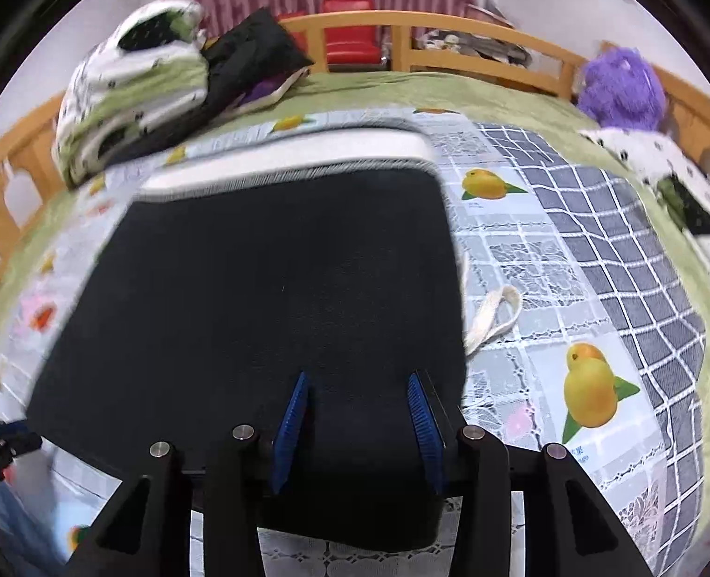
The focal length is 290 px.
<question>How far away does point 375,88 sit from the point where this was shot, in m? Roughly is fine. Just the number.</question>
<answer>0.63</answer>
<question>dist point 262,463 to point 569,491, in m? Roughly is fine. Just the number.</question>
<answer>0.08</answer>
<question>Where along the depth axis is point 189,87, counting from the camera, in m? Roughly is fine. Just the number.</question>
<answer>0.46</answer>
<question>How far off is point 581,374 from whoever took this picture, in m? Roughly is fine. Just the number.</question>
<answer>0.15</answer>
